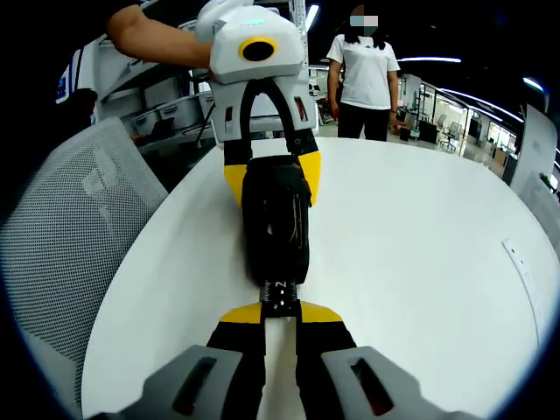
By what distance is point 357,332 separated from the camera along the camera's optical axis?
0.364 feet

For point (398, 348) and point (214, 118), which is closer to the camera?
point (398, 348)

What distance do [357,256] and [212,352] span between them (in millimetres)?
152

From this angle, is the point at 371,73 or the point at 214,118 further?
the point at 371,73

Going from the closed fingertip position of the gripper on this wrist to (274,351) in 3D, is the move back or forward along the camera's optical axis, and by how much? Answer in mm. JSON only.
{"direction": "back", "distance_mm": 21}

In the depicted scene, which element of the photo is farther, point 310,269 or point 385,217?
point 385,217

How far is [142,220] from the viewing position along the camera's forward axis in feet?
0.786

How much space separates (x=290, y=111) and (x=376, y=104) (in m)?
1.143

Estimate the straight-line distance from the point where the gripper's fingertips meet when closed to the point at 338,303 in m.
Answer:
0.041

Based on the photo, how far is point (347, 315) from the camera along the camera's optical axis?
123 millimetres

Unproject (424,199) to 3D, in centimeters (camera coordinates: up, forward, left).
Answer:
(2.8, 24.1, -23.4)

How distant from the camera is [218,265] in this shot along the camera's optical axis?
0.167 metres

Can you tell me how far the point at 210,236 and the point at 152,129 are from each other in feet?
4.354

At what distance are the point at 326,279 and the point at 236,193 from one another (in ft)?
0.352

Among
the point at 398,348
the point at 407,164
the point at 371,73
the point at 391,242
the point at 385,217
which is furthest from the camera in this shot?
the point at 371,73

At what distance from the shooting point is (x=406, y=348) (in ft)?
0.296

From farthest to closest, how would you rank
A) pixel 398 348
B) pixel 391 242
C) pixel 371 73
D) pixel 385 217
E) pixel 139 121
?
pixel 139 121 > pixel 371 73 > pixel 385 217 > pixel 391 242 > pixel 398 348

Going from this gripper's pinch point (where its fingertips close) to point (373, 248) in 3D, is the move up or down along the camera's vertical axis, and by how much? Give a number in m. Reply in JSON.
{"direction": "up", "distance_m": 0.028}

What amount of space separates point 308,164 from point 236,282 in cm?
12.2

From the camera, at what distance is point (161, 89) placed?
4.440ft

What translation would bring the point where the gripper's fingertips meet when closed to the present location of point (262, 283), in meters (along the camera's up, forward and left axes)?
(0.010, 0.009, 0.020)

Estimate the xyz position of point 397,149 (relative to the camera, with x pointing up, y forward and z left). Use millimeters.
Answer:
(192, 435, -328)

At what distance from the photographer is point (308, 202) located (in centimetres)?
13.2

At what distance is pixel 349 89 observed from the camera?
3.004 ft

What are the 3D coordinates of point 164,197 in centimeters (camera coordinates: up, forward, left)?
(3.4, 28.8, 21.7)

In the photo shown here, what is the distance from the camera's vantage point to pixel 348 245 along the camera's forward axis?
18.0 cm

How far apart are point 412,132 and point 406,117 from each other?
1.544ft
